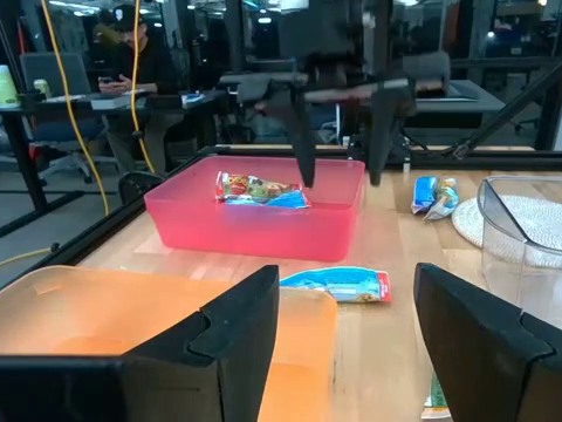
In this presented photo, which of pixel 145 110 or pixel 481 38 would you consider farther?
pixel 481 38

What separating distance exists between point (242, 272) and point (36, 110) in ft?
7.288

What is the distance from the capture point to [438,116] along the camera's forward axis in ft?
3.235

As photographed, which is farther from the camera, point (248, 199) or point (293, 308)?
point (248, 199)

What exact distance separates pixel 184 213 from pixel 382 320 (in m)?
0.260

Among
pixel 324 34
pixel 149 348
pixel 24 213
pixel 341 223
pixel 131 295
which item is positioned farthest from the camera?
pixel 24 213

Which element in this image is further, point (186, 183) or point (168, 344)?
point (186, 183)

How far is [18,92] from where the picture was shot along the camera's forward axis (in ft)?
7.211

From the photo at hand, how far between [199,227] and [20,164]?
279.6cm

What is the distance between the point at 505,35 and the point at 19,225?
4.004 meters

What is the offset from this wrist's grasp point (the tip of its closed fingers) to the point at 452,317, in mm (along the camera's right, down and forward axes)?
(18, 3, -30)

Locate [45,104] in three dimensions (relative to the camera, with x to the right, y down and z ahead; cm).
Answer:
(-126.1, -56.9, 213.6)

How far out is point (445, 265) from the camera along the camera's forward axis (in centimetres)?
41.0

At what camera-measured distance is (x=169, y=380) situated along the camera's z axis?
0.044 meters

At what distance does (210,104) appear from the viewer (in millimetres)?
2221

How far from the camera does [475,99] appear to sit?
1.052m

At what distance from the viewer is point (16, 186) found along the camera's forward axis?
3.373m

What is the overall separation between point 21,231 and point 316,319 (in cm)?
283.6

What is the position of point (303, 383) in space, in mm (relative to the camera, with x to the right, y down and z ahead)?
(17, 129, 279)

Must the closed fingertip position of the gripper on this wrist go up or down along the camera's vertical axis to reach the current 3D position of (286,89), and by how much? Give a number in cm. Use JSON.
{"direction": "up", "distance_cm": 12.4}

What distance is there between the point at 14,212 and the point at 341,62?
10.536 ft

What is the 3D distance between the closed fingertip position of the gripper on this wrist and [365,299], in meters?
0.260

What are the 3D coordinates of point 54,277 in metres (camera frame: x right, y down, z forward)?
(-0.188, 0.055, 0.329)

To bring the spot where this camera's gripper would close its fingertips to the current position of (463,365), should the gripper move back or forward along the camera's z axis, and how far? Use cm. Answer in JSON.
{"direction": "back", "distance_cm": 3.4}

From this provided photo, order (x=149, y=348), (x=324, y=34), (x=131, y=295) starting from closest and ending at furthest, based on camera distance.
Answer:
(x=149, y=348), (x=324, y=34), (x=131, y=295)

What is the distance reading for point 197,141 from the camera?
94.78 inches

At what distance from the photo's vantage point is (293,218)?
0.427m
